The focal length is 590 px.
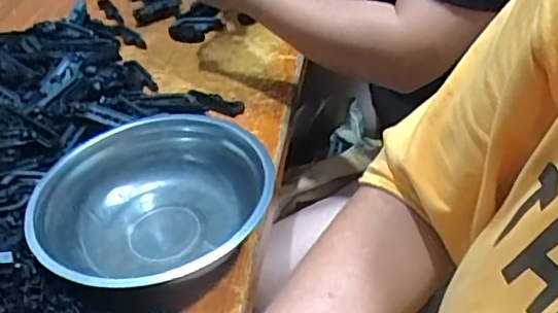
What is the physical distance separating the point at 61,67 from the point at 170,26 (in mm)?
196

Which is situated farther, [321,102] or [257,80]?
[321,102]

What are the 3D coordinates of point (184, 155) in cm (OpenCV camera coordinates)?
(-9.3, -0.1, 58.3)

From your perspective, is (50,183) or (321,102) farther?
(321,102)

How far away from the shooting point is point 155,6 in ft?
2.951

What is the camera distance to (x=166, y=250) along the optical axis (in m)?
0.530

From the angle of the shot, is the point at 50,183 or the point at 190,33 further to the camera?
the point at 190,33

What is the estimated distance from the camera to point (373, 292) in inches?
13.11

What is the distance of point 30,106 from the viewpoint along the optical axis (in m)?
0.643

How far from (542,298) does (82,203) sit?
1.390ft

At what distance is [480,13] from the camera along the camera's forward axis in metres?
0.541

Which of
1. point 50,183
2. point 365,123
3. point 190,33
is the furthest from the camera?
point 365,123

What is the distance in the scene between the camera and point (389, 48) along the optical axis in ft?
1.836

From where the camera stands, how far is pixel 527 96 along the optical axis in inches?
10.30

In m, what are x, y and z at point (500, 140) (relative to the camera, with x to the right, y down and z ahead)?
(0.104, -0.007, 0.279)

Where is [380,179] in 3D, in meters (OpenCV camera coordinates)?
(0.064, 0.015, 0.373)

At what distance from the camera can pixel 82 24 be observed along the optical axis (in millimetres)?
847

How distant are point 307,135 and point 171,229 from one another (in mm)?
425

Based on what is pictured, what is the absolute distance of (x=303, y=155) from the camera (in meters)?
0.942

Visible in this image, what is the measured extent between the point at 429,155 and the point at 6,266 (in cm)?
33.1

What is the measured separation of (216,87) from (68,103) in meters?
0.175

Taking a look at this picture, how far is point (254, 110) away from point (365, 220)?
0.352 meters

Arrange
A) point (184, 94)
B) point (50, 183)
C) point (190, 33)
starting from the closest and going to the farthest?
point (50, 183) → point (184, 94) → point (190, 33)
